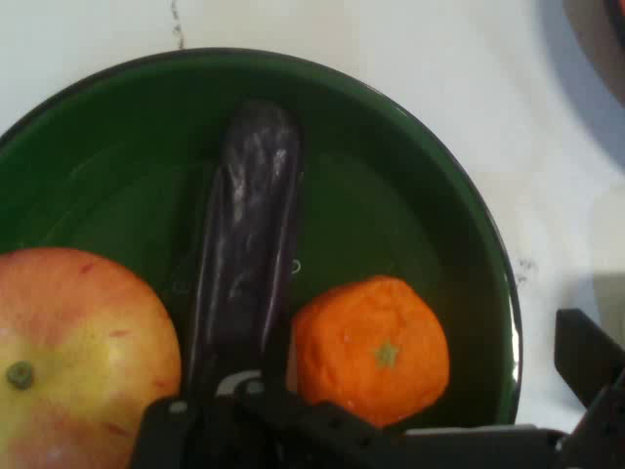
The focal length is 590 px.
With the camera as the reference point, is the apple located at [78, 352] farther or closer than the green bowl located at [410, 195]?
closer
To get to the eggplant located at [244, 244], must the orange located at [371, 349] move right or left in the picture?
left
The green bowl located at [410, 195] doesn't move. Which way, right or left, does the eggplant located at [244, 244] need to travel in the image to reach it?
right
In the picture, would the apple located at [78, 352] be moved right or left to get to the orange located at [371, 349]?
right
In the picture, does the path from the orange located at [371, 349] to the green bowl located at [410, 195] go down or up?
up
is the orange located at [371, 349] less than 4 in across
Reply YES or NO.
YES
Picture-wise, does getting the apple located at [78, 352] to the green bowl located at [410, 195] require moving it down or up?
up
